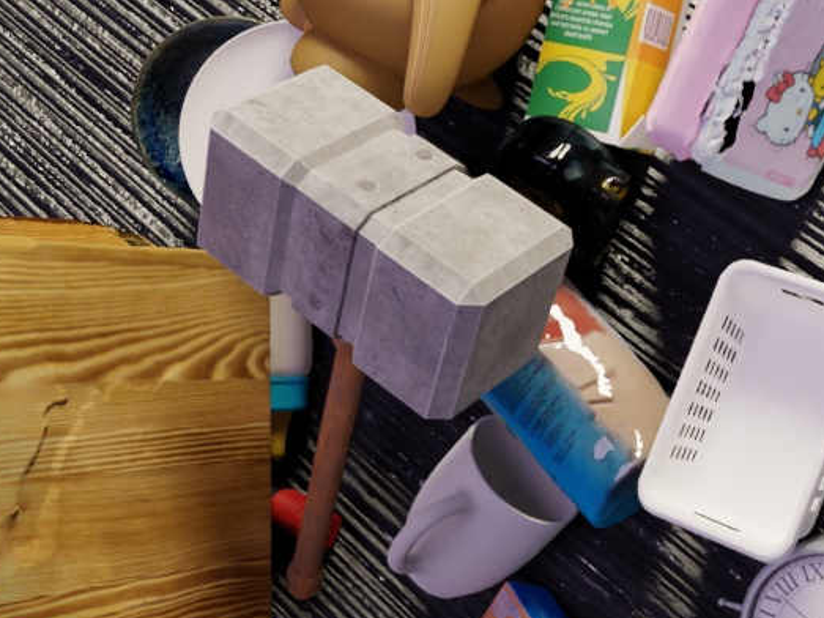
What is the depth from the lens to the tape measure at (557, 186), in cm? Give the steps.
Edge pixels: (506, 134), (601, 254)
Physical span across the line of sight ≈ 7.8 cm
Span in pixels = √((601 - 506)² + (254 - 134)²) = 153 px
Focal length ≈ 1450 px
Distance = focal length · physical span / span in pixels = 1450 · 7.8 / 153 = 73.9 cm
